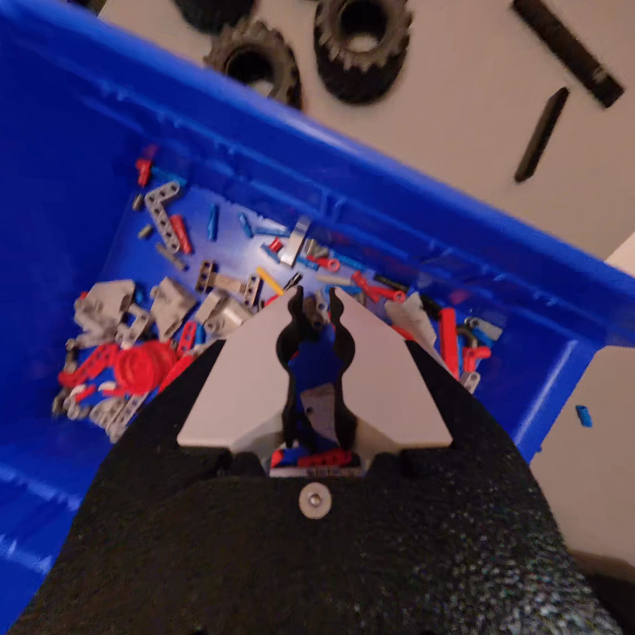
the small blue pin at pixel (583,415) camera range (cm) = 18.3
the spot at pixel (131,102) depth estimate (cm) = 10.5
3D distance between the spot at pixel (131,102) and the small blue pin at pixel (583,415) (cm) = 30.8
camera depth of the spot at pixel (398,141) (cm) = 17.3
